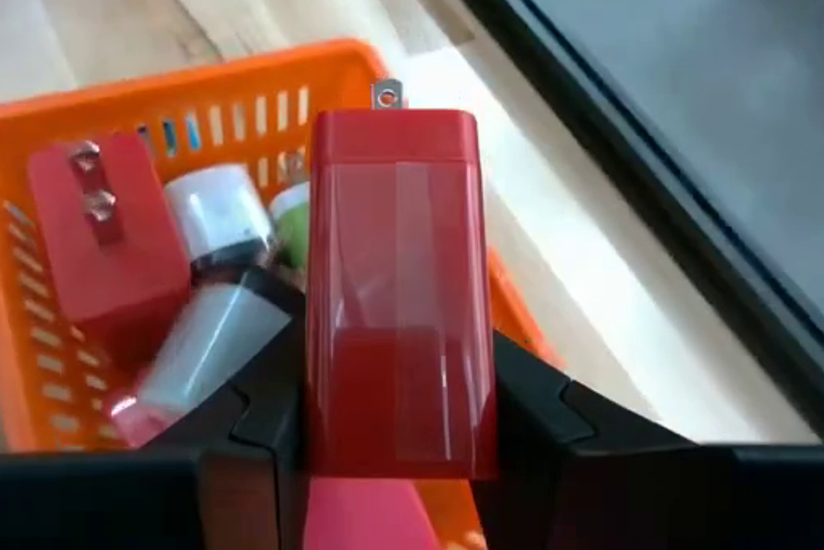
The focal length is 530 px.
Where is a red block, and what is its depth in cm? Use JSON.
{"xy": [391, 275], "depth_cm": 7.8}
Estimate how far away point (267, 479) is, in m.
0.061
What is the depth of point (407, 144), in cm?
8.5
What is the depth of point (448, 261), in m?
0.079
